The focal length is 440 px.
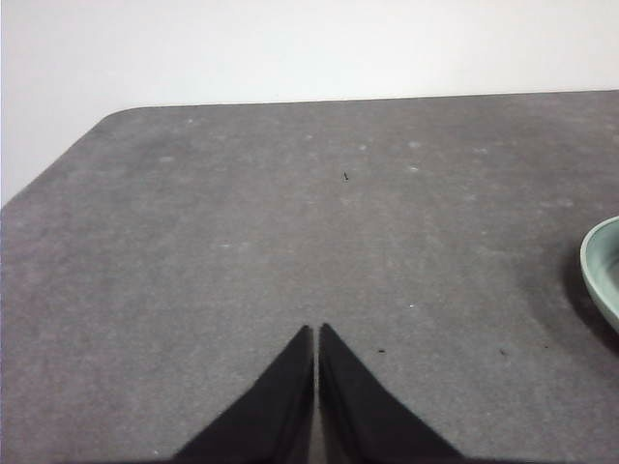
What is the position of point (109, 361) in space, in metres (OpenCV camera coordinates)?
(-0.124, 0.077, 0.264)

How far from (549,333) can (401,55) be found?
20.38 inches

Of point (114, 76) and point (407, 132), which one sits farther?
point (114, 76)

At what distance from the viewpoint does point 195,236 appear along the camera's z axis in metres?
0.38

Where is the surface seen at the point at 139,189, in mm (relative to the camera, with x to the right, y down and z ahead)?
(-181, -44, 450)

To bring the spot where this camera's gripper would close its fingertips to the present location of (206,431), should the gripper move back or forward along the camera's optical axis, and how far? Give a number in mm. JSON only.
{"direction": "back", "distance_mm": 49}

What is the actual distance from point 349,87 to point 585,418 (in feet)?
1.88

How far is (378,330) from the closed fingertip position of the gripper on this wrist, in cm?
16.7

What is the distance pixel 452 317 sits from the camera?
29.0cm

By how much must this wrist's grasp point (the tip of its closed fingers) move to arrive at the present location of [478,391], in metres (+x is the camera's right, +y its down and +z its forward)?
(0.087, 0.058, 0.119)

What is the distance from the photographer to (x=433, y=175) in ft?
1.54

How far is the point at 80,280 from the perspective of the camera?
12.94 inches

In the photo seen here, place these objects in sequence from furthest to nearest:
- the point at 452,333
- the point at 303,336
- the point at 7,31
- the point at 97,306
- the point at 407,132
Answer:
the point at 7,31, the point at 407,132, the point at 97,306, the point at 452,333, the point at 303,336

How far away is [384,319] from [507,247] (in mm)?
136

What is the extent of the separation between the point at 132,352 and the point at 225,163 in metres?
0.28

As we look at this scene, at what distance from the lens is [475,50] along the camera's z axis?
67.7cm

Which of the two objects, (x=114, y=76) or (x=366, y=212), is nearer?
(x=366, y=212)

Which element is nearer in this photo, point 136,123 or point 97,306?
point 97,306

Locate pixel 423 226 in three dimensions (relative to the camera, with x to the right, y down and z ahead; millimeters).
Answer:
(93, -5, 385)

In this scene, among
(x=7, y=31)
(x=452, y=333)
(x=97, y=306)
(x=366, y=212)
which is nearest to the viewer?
(x=452, y=333)

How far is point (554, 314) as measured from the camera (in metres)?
0.29

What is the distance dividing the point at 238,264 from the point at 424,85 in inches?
19.64

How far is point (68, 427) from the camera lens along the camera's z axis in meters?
0.23

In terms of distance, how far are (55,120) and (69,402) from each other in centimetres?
58.8

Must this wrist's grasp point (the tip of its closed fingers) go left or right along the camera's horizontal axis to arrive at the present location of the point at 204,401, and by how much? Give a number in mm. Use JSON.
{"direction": "left", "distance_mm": 62}

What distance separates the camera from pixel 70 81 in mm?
660

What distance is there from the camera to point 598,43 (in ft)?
2.23
